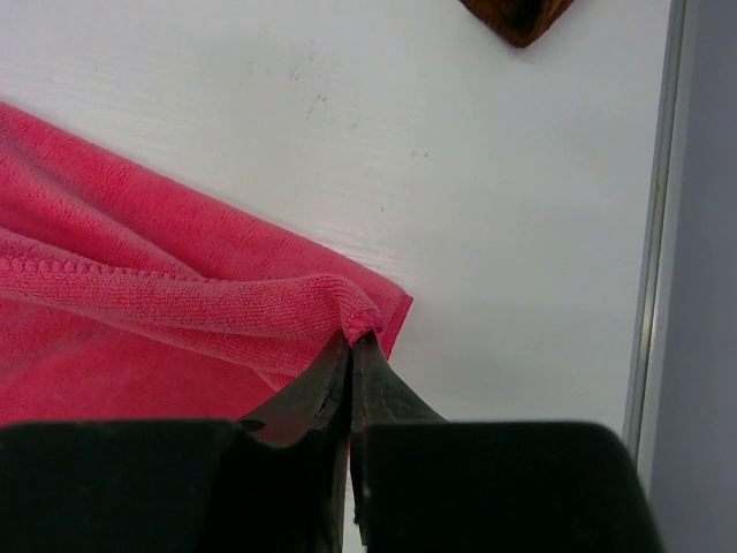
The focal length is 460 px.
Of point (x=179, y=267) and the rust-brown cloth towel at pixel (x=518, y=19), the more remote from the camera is the rust-brown cloth towel at pixel (x=518, y=19).
